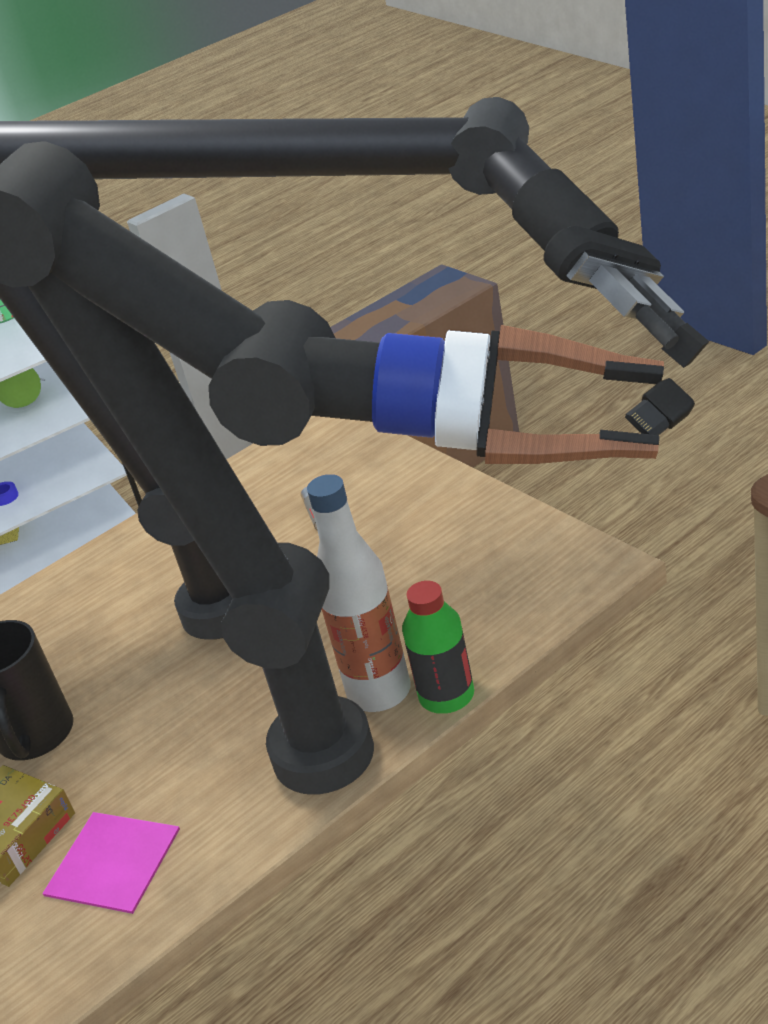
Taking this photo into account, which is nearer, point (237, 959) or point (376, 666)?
point (376, 666)

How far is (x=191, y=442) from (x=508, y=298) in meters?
2.659

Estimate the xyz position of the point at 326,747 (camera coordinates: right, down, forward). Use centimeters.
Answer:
(-4.8, 19.7, 107.6)

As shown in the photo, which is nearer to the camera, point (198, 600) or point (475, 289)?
point (198, 600)

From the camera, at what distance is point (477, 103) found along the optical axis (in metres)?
1.114

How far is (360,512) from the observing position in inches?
54.99

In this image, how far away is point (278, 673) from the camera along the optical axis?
1025 mm

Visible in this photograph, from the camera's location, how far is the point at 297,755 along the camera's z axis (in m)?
1.077

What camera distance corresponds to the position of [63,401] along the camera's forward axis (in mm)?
2322

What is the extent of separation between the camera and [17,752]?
1.131 m

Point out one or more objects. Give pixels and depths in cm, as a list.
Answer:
- mug (29, 696): 115.0 cm

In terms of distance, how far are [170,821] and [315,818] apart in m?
0.128

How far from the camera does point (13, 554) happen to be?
96.23 inches

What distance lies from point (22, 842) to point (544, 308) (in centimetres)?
256.6

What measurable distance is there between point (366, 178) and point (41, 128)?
3.410m

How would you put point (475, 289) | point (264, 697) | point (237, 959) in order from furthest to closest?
point (475, 289), point (237, 959), point (264, 697)

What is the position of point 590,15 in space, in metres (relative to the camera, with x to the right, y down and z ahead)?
(0.765, -1.839, 4.760)

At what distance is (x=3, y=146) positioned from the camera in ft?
3.373
